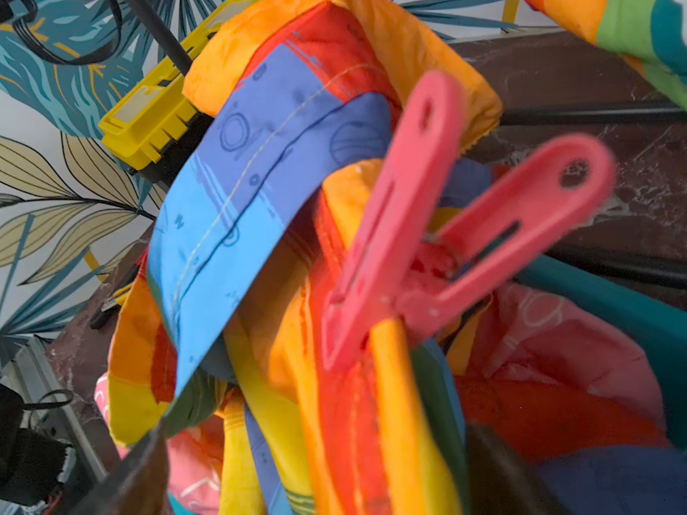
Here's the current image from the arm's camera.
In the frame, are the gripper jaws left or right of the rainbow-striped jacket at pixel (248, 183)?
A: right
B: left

A

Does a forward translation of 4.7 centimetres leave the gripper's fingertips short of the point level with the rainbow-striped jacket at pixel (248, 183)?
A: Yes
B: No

A

